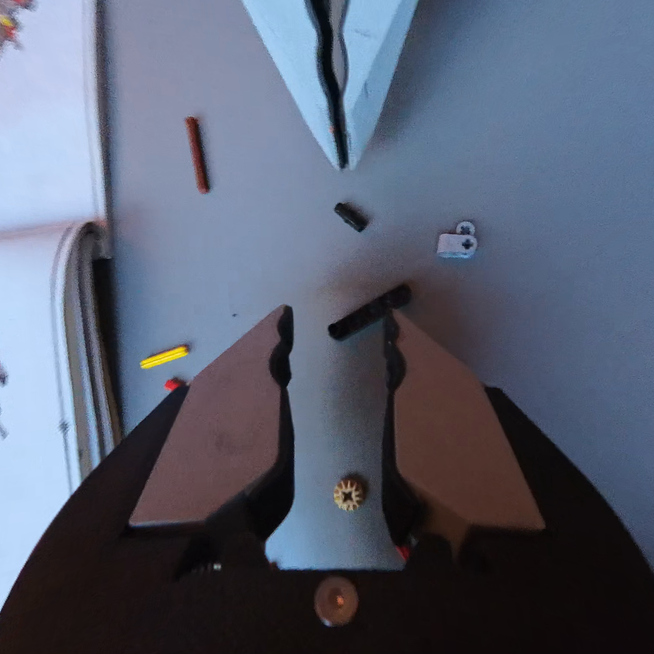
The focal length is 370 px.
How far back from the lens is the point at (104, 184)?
199 millimeters
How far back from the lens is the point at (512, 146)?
162 millimeters
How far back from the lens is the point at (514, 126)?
163 millimeters
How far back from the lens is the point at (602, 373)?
141 millimeters
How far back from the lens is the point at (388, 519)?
77 millimeters
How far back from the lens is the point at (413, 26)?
180 millimeters
